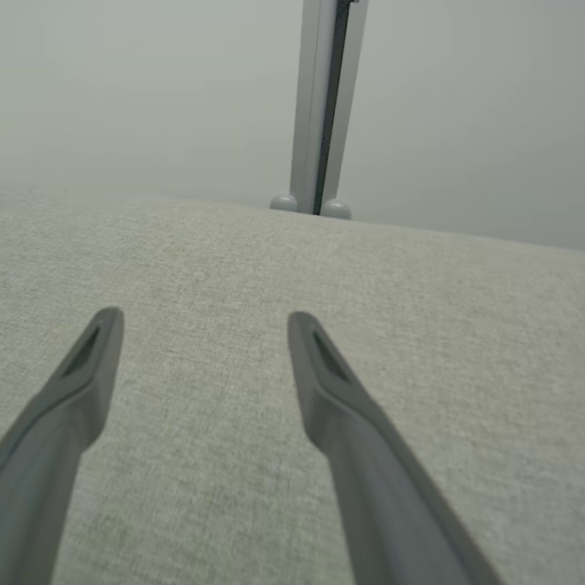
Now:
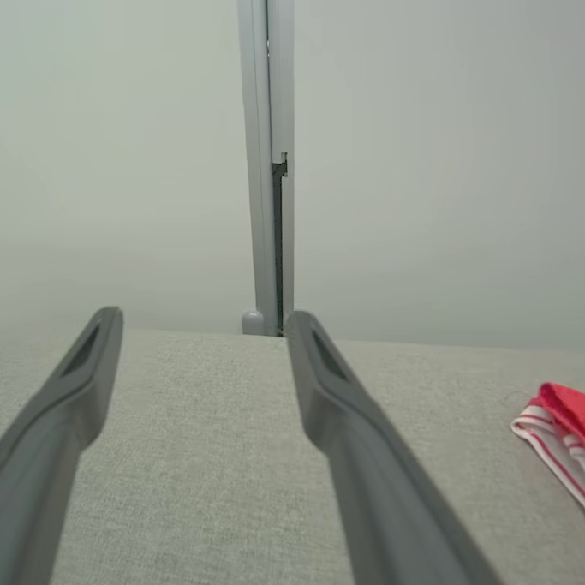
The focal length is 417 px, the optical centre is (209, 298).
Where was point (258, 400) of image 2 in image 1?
[290, 289]
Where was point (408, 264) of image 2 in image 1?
[498, 145]
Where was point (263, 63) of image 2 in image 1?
out of view
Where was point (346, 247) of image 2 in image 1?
[420, 114]
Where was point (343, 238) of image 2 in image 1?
[418, 101]
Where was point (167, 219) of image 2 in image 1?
[188, 61]
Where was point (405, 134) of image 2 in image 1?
out of view
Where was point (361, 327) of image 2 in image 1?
[416, 225]
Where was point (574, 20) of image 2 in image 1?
out of view
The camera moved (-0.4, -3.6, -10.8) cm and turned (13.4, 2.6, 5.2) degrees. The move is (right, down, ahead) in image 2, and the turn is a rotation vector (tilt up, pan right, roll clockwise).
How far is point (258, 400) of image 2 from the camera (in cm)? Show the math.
In image 1: (290, 289)
Lens distortion: small
Without the rotation = (290, 289) rotated by (-13.4, -2.6, -5.2) degrees = (275, 381)
Disparity in y = 381 - 400 = -19 px
Pixels from centre = 381 - 298 = 83 px
Depth = (focal length · move down - pixels from centre · move ahead) / disparity = (417 · (-3.6) - 83 · (-10.8)) / (-19) = (-1501.2 - (-896.4)) / (-19) = -604.8 / (-19) = 31.8 cm
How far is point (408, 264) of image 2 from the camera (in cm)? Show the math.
In image 1: (498, 145)
Lens distortion: too large to triangulate
Depth ≈ 60.6 cm
